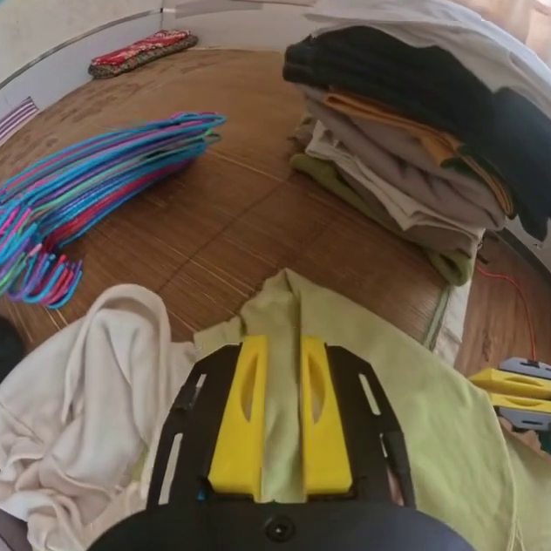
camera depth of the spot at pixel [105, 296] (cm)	20.2
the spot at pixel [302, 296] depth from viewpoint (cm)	25.4
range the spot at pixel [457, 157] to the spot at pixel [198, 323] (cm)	33.4
